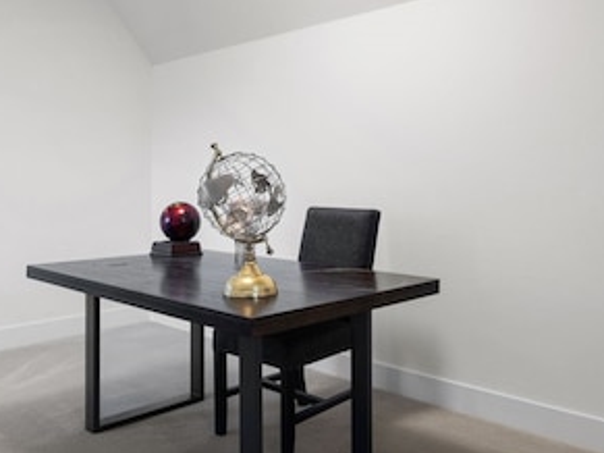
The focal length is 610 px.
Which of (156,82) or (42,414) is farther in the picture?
(156,82)

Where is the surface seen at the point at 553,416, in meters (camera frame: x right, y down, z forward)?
(1.04, 0.78, 2.55)

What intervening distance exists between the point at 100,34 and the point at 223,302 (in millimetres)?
3249

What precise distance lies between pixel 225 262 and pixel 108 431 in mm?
844

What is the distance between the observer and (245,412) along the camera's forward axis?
6.25 feet

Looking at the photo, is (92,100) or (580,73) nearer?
(580,73)

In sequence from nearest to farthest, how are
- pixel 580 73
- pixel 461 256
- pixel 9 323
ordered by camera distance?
pixel 580 73 → pixel 461 256 → pixel 9 323

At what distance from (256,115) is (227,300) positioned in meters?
2.19

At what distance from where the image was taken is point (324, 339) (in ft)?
7.74

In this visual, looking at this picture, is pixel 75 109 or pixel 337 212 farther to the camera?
pixel 75 109

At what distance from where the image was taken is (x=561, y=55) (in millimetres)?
2444

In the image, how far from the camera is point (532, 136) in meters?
2.56

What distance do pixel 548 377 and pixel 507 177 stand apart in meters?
0.86

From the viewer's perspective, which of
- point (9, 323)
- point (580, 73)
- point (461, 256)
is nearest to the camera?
point (580, 73)

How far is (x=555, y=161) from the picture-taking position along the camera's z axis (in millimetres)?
2502

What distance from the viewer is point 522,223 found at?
2635mm

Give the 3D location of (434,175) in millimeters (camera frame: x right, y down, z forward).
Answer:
(656, -256, 2954)

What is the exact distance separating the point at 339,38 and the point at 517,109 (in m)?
1.18

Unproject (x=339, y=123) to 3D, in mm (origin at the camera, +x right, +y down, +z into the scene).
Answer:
(216, -586, 3398)

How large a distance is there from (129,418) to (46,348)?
1.55 metres

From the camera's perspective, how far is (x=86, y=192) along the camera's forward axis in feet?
14.6

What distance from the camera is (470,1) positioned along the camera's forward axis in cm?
274

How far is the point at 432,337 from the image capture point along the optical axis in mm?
3006
